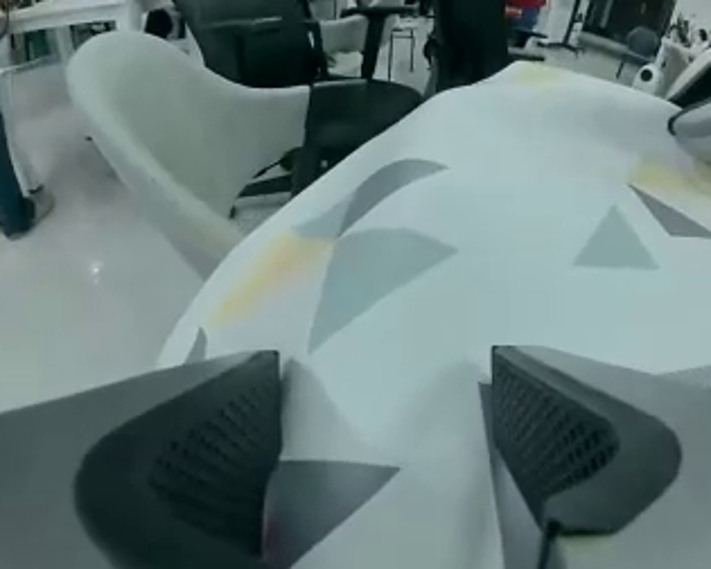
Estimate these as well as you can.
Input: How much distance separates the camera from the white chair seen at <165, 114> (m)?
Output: Somewhere near 0.299m.
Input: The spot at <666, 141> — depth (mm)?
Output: About 207mm from the camera.
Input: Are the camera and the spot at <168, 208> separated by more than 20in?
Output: nope
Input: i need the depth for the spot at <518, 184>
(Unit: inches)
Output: Its depth is about 6.7in.
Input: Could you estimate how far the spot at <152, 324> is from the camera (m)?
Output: 0.989m or so.
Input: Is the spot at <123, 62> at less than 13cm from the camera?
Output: nope
